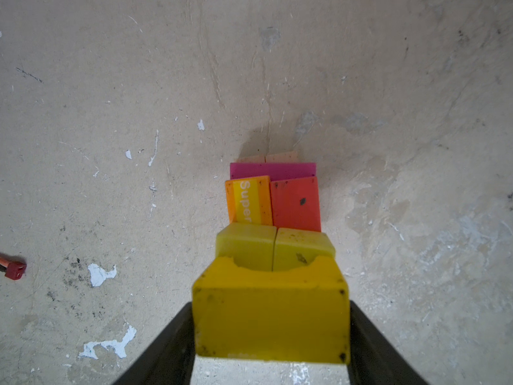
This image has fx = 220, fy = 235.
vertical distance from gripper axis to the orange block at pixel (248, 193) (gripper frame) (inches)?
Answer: up: 1.0
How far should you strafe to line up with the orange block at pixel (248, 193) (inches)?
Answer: left: 0.4
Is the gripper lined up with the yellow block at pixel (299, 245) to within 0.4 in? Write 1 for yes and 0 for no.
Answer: 0
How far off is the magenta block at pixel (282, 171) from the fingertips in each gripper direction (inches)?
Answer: right: 0.5, up: 1.3 and forward: 2.9
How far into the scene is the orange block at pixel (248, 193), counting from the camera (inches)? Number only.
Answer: 5.4
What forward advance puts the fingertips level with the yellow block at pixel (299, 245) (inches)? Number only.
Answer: 0.9
